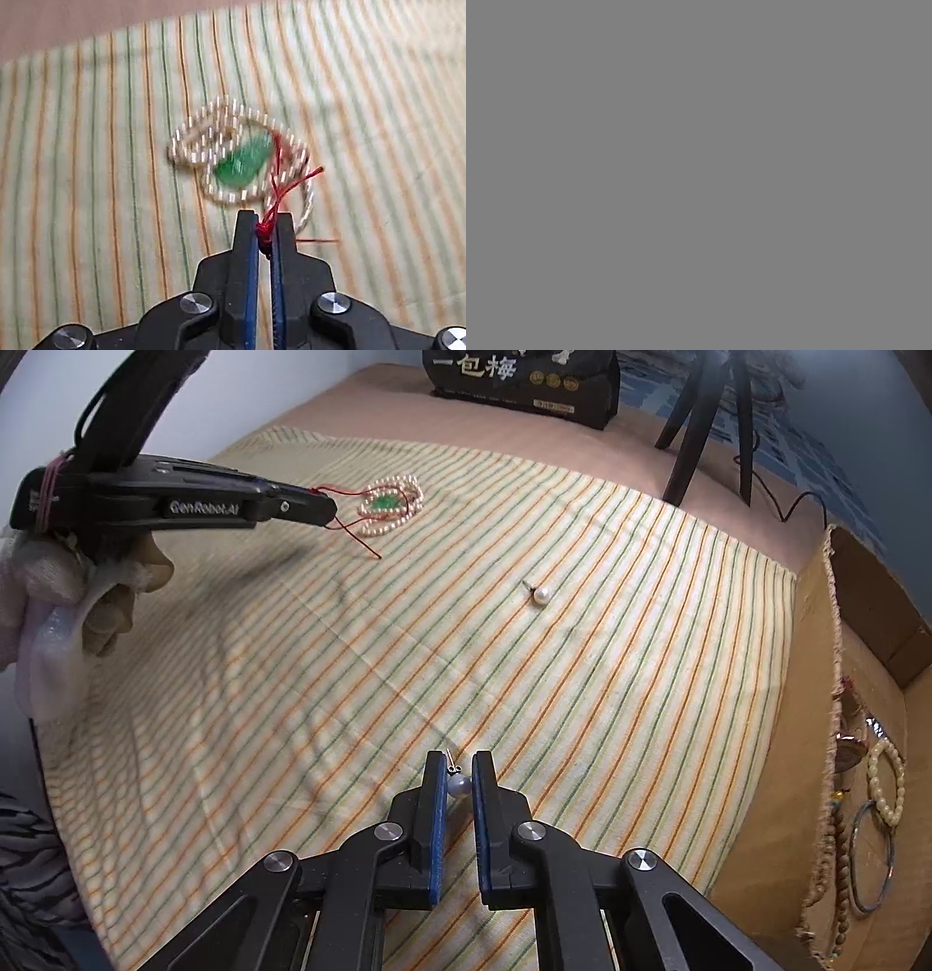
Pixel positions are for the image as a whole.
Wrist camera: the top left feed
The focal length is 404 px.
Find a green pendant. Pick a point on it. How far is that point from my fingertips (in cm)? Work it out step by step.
Where the fingertips would meet: pixel (259, 226), depth ≈ 13.1 cm
Green pendant: pixel (240, 167), depth ≈ 17.7 cm
Ahead = object depth − fingertip depth = 17.7 − 13.1 = 4.6 cm
Right of the fingertips ≈ -0.9 cm
Down from the fingertips ≈ -1.5 cm
Straight-line distance = √(ahead² + right² + down²) = √(4.6² + (-0.9)² + (-1.5)²) = 4.9 cm
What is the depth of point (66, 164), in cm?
16.7
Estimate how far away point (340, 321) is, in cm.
7.4
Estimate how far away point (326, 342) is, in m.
0.073
